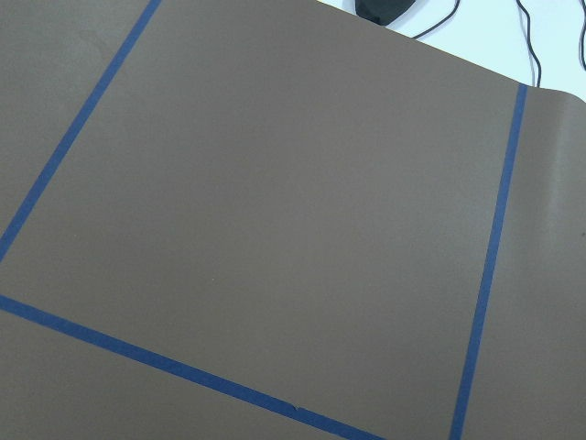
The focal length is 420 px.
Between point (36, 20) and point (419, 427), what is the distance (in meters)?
0.51

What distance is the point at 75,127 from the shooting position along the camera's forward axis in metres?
0.38

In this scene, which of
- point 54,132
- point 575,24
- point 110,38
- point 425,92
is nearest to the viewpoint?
point 54,132

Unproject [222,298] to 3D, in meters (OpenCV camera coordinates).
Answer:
(-0.060, 0.064, 0.357)

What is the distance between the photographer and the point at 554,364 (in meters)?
0.38

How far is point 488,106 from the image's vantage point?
45.6 cm

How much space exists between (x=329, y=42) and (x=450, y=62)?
0.448 feet

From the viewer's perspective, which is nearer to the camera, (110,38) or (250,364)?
(250,364)

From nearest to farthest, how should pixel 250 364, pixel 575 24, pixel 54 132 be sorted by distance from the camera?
1. pixel 250 364
2. pixel 54 132
3. pixel 575 24

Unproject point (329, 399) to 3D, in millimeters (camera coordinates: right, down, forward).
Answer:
(29, 144, 345)

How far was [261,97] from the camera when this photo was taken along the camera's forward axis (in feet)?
1.38

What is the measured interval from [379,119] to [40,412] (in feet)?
1.27

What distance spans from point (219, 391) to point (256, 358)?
3.8 cm

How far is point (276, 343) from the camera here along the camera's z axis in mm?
352

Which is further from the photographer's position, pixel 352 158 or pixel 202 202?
pixel 352 158

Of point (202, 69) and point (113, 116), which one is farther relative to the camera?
point (202, 69)

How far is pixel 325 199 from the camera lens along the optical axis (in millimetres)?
397

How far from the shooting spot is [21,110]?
14.98 inches

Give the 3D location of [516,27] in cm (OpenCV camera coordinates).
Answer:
(34.1, -29.5, 64.4)

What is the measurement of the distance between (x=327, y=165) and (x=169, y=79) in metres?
0.17

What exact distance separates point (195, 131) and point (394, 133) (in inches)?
7.72

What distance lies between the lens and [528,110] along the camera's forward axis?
0.46 m

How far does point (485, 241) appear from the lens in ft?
1.34
